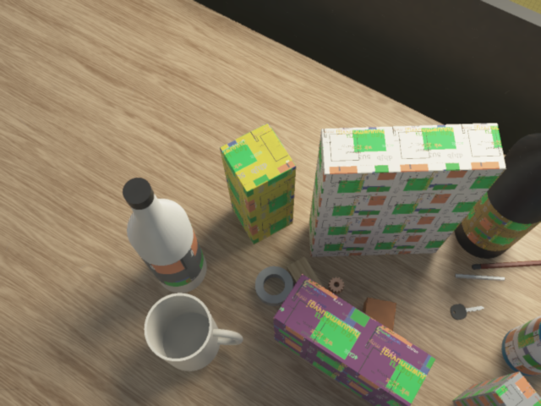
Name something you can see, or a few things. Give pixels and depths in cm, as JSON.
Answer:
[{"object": "bottle", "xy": [163, 238], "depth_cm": 68.8}]

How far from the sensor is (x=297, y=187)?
0.940 metres

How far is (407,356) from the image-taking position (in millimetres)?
681

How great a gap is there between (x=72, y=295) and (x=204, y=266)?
0.204 meters

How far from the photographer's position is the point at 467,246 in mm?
882

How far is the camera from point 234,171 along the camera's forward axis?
723mm

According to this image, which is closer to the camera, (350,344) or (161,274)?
(350,344)

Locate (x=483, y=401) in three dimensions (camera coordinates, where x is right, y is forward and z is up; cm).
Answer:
(25.4, 70.7, -23.7)

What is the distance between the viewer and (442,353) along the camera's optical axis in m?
0.841

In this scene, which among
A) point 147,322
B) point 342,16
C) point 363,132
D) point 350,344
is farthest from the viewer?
point 342,16

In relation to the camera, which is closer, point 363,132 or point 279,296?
point 363,132

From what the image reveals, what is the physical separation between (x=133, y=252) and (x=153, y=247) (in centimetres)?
22.3

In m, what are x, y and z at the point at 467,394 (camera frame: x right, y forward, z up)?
(0.257, 0.774, -0.251)

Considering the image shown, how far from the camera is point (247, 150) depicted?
733mm

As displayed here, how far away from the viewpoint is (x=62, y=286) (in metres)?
0.886

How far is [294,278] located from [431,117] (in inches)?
18.45

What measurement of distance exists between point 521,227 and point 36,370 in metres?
0.691

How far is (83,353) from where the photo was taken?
84.9 centimetres
